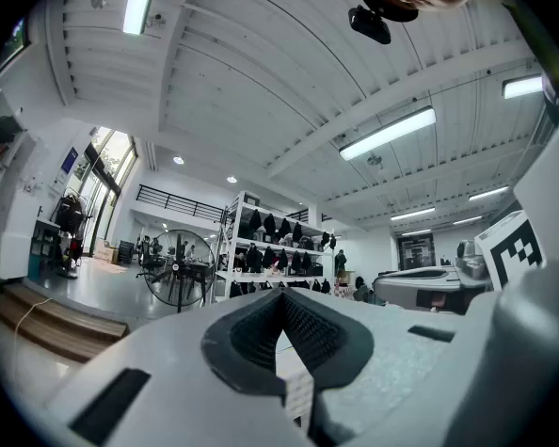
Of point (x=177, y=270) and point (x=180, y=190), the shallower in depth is point (x=177, y=270).
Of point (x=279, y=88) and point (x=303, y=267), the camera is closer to point (x=279, y=88).
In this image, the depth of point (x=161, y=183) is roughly 5.27 meters.
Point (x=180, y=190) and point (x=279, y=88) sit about 6.50 meters from each other.
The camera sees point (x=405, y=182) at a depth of 2.27 meters.
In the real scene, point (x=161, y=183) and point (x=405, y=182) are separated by 8.61 meters, point to point.
